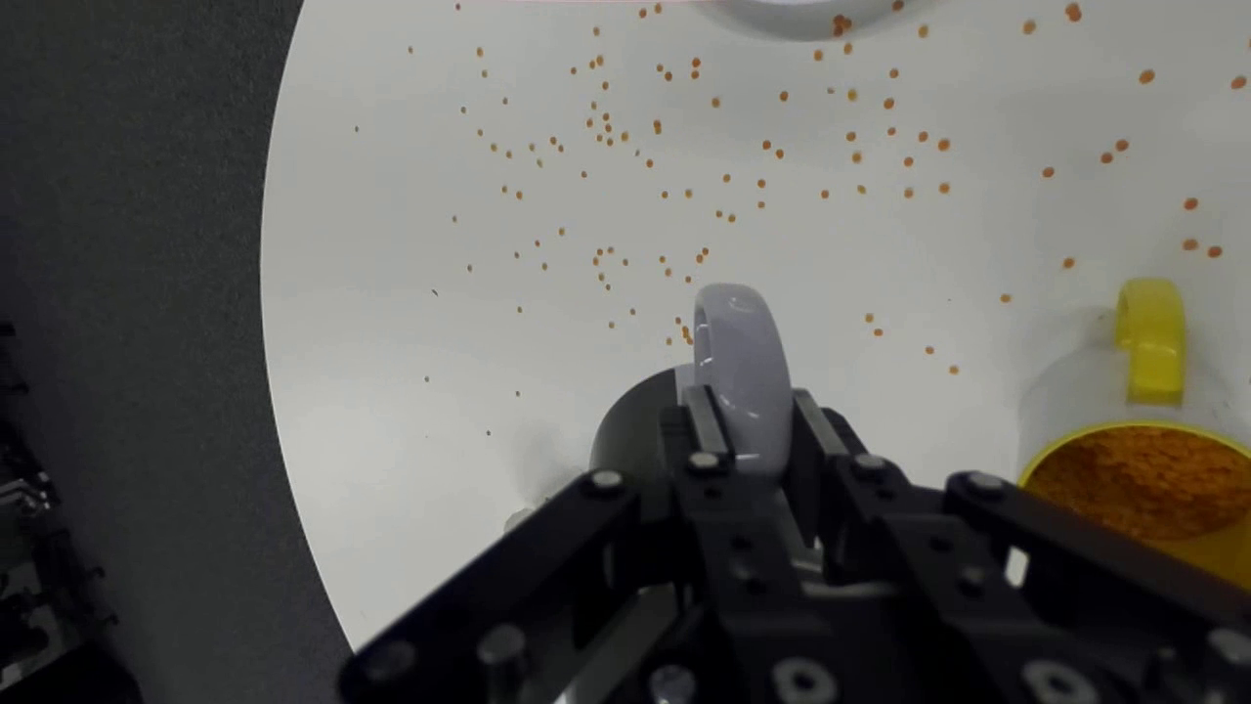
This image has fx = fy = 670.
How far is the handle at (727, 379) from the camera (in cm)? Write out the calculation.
Actual size: about 2.4 cm
Edges: (692, 379), (790, 379)
Size in pixels = 790 - 692 = 98 px
Distance = focal length * actual size / size in pixels = 670 * 2.4 / 98 = 16.4 cm
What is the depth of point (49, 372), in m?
3.09
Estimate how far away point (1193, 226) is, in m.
0.28
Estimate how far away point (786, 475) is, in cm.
15.5
